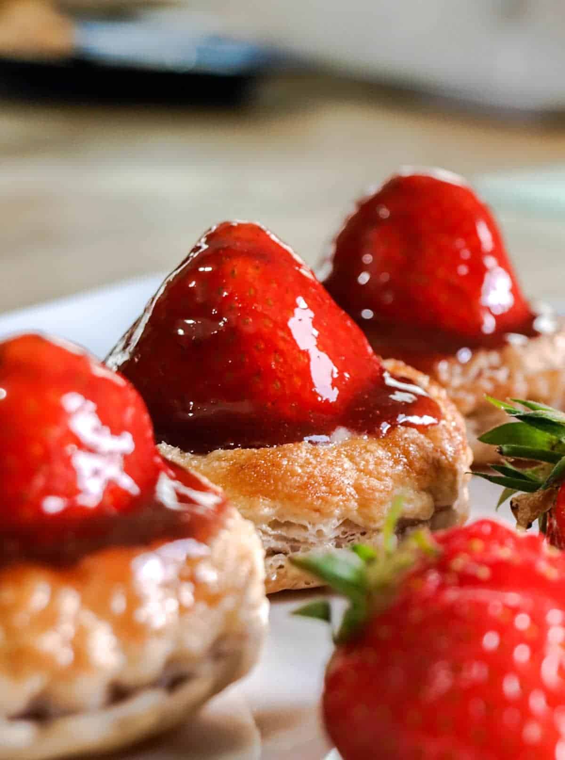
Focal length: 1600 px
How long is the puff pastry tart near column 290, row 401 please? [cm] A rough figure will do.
6
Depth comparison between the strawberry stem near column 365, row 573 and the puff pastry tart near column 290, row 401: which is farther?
puff pastry tart
